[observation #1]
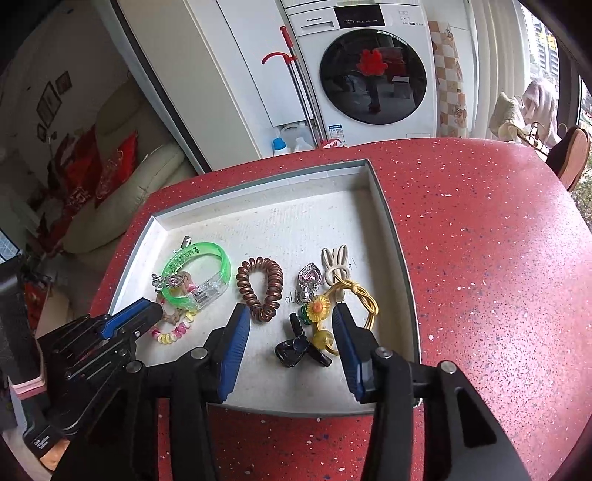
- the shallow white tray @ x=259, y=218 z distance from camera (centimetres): 25
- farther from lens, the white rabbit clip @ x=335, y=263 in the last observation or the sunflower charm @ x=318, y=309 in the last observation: white rabbit clip
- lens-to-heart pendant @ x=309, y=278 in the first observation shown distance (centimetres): 18
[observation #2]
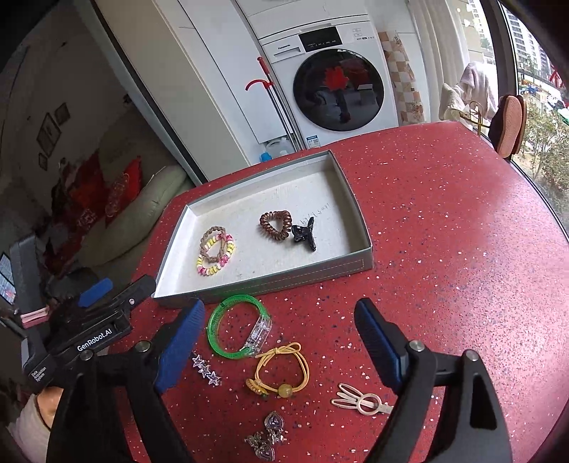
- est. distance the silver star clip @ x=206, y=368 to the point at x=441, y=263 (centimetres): 28
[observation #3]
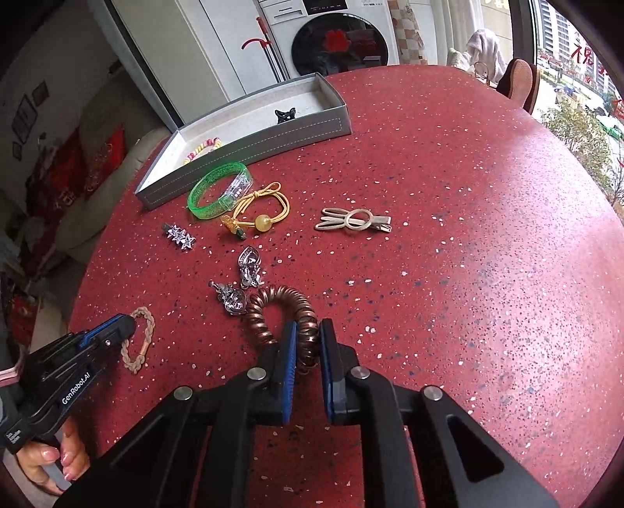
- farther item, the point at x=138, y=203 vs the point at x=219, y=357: point at x=138, y=203
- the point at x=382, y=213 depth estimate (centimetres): 17
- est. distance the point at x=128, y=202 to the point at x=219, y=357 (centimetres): 40
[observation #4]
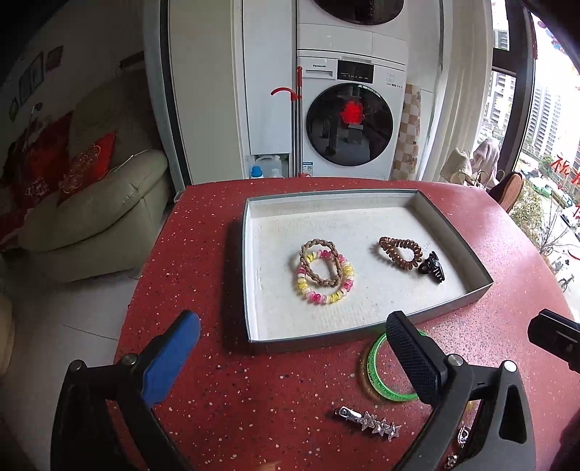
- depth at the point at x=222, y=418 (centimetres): 14
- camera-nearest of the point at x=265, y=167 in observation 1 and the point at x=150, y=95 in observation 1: point at x=265, y=167 in observation 1
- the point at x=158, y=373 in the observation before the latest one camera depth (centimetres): 15
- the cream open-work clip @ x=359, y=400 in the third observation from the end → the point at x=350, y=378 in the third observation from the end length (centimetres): 2
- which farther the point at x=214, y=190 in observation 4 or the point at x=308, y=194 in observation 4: point at x=214, y=190 in observation 4
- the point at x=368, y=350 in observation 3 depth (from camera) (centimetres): 12
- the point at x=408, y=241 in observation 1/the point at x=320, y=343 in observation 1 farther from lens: point at x=408, y=241 in observation 1
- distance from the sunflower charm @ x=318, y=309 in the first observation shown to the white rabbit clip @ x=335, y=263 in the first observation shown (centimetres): 5
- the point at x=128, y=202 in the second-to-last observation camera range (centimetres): 36
